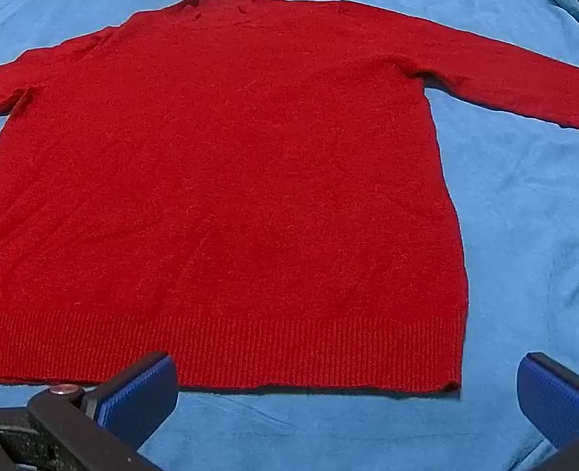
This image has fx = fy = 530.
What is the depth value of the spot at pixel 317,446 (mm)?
299 millimetres
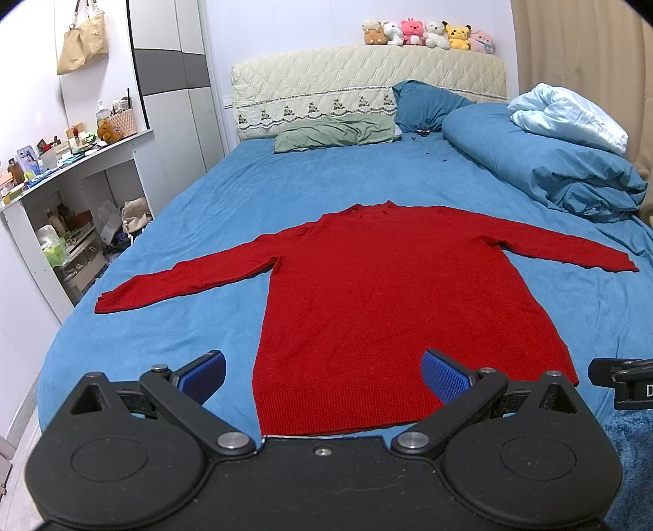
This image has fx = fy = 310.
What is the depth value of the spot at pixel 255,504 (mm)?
43 millimetres
